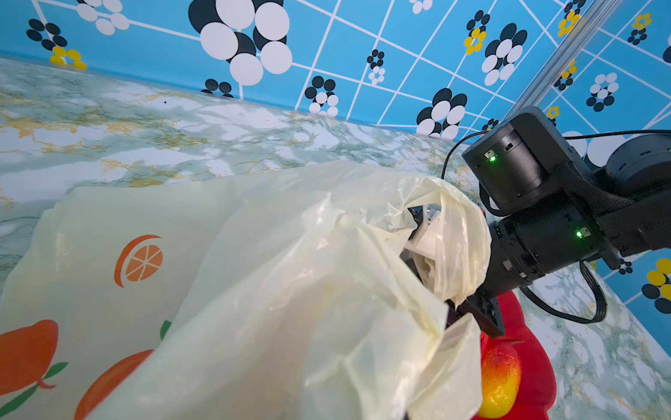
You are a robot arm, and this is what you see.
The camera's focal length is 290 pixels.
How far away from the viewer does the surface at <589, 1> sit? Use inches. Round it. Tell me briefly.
The distance from the camera to the surface at <589, 1> is 23 inches.
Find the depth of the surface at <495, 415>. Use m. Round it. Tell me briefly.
The camera sees the surface at <495, 415> at a depth of 0.27 meters.
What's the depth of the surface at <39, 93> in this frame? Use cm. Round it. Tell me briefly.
The surface at <39, 93> is at a depth of 38 centimeters.
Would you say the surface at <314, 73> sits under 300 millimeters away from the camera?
no
